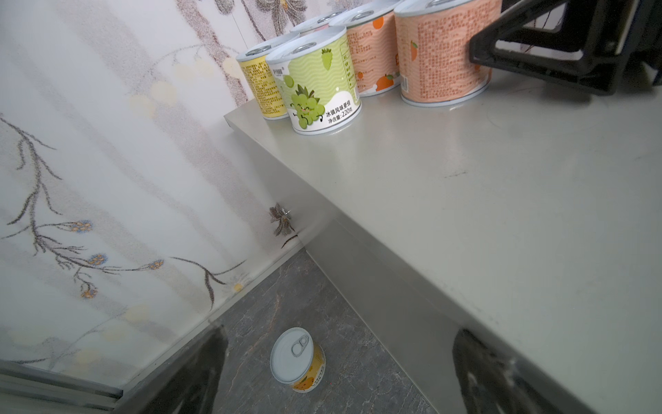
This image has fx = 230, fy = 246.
Question: Which of these two is further from the camera: the yellow-labelled can @ (297, 360), the spot at (162, 270)?
Answer: the spot at (162, 270)

Question: For this image, determine the depth of the spot at (497, 339). Measure in centimetres.
Answer: 7.8 centimeters

Question: Depth ordering question: the spot at (202, 349) in front of the spot at (398, 141) relative to the camera? True or false?
Answer: true

Question: Give me the direct distance from the yellow-labelled can @ (297, 360) to the spot at (115, 334). Measure in centimetres.
Answer: 39.4 centimeters

Question: I want to know how far the spot at (271, 276) is from the camera. Measure in centimetres.
Answer: 56.8 centimeters

Question: Which one is closer up, the spot at (358, 192) or the spot at (115, 334)?
Answer: the spot at (358, 192)

Question: How far from the spot at (358, 192) is the spot at (497, 339)? Measure in centimetres.
Answer: 9.3 centimeters

